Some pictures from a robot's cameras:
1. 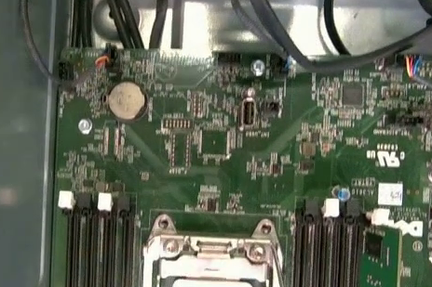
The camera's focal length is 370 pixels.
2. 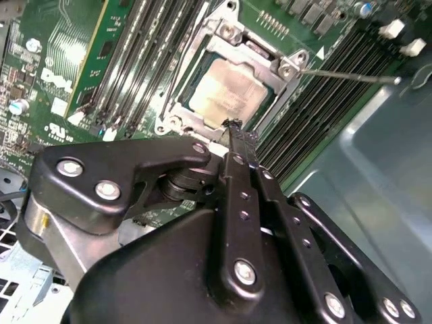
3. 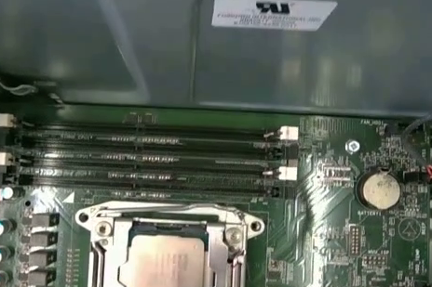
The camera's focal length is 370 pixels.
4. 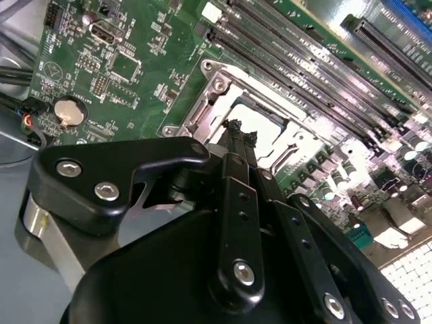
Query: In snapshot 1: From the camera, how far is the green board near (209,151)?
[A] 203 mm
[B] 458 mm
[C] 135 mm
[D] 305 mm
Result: [A]
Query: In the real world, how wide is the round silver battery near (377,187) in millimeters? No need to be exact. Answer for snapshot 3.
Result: 23 mm
